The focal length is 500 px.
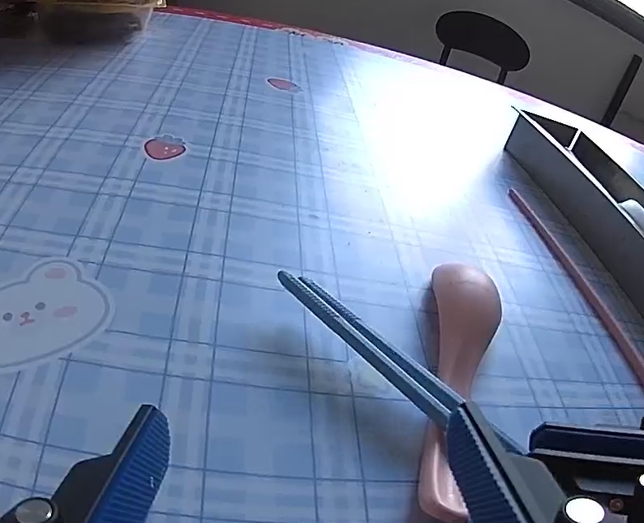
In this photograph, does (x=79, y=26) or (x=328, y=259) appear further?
(x=79, y=26)

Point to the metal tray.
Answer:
[634,221]

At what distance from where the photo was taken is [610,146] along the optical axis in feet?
1.971

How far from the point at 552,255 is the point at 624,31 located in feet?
4.767

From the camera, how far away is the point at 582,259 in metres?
0.314

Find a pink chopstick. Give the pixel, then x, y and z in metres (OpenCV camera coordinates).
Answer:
[589,290], at (0.164, 0.016, 0.275)

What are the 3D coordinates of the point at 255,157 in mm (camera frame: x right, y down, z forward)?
(-39, -62, 291)

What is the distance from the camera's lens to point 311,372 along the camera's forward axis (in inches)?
7.12

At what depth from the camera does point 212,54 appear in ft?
1.376

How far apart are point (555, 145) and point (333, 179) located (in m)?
0.195

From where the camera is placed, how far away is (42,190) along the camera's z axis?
0.217 metres

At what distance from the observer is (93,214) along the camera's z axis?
8.44 inches

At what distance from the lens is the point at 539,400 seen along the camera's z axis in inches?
7.87

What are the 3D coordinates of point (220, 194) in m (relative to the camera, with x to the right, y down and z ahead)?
(-0.052, -0.035, 0.253)

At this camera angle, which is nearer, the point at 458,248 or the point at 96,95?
the point at 458,248

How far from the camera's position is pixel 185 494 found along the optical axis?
131 mm

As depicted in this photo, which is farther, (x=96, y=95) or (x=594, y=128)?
(x=594, y=128)

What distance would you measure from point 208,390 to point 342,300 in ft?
0.250

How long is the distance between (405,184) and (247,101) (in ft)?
0.434
